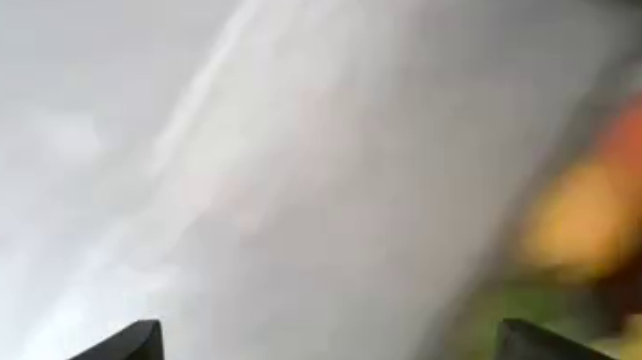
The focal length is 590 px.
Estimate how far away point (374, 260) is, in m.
0.302
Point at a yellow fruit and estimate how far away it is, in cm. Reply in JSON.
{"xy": [588, 216], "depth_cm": 27.4}
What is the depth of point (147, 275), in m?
0.281
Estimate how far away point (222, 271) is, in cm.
28.7
